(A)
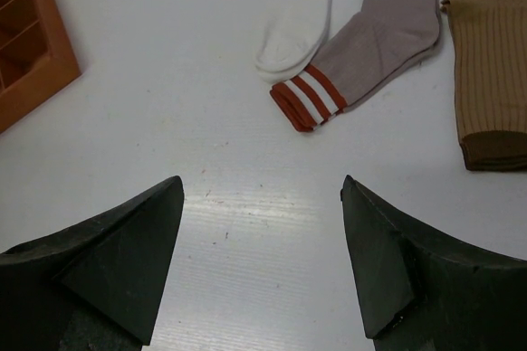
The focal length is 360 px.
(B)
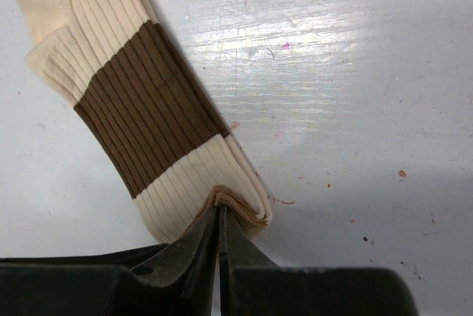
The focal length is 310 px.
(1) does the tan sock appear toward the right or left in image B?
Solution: left
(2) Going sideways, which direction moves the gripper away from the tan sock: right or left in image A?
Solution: left
